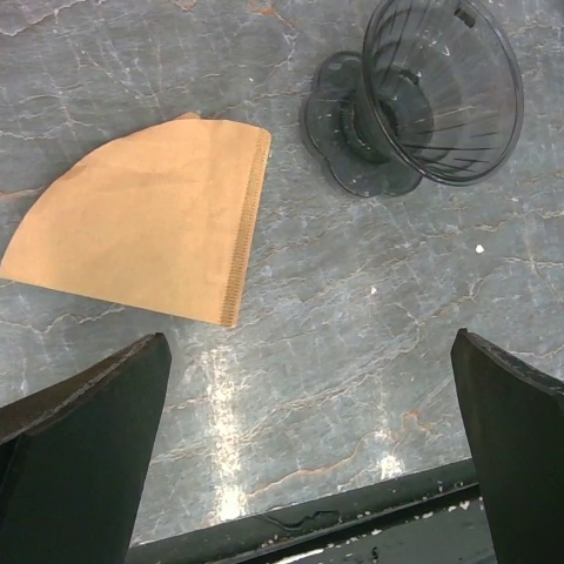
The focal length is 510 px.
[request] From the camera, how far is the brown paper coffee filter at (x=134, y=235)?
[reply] It's roughly 25.9 centimetres from the lens.
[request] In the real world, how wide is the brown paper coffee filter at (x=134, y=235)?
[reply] It measures about 10.4 centimetres.
